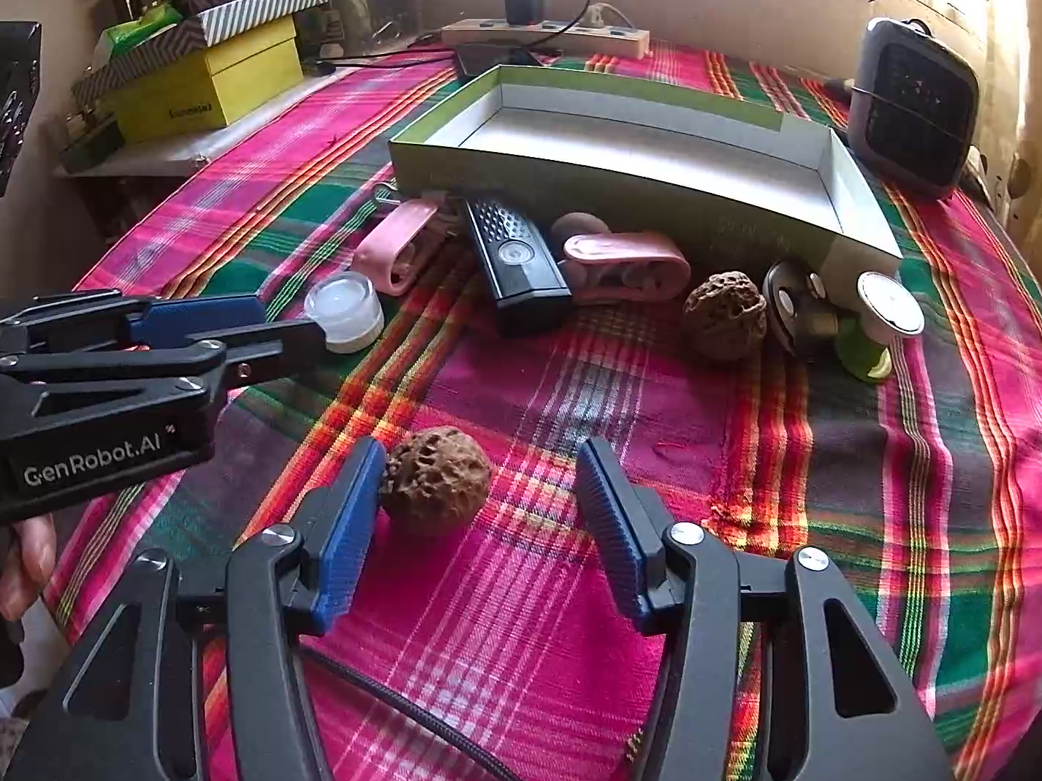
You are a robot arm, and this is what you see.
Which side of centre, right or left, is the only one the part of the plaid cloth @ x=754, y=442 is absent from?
left

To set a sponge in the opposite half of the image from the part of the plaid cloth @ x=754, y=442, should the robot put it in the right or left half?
left

